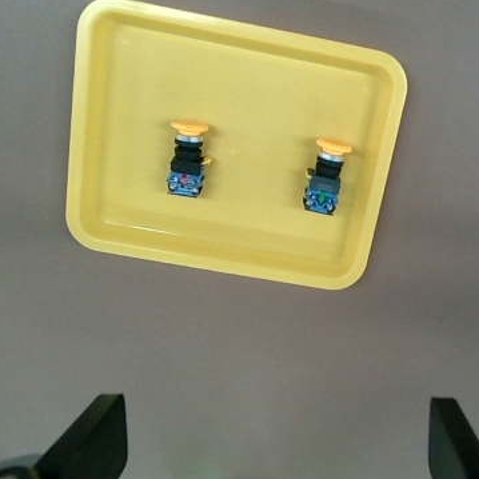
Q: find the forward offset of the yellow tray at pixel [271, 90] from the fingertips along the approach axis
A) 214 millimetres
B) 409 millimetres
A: B
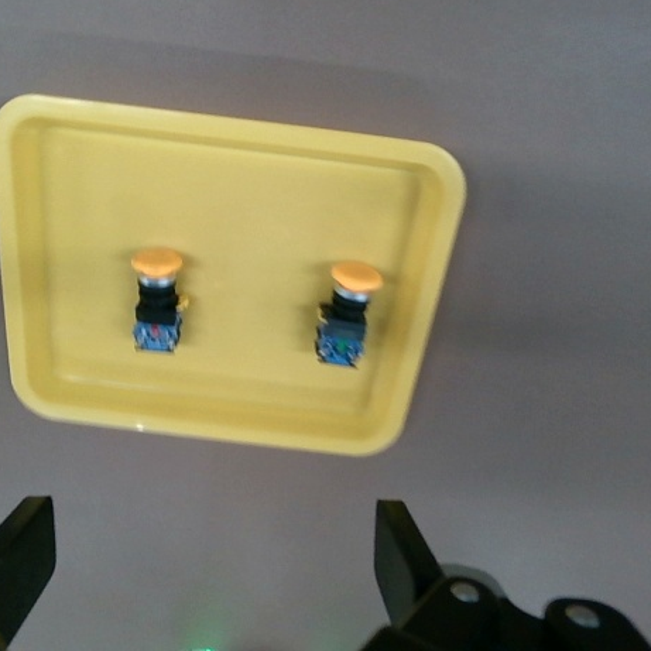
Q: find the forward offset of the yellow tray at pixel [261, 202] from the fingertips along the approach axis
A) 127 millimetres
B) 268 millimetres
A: B
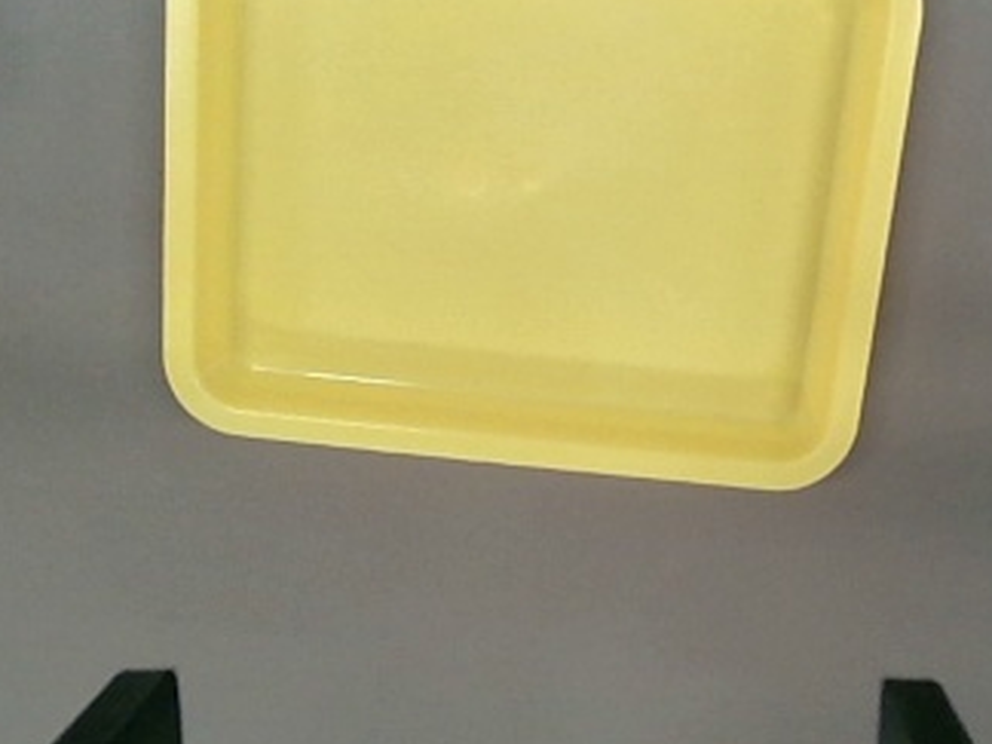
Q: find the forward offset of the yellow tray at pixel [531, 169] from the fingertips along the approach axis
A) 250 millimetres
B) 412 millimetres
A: B
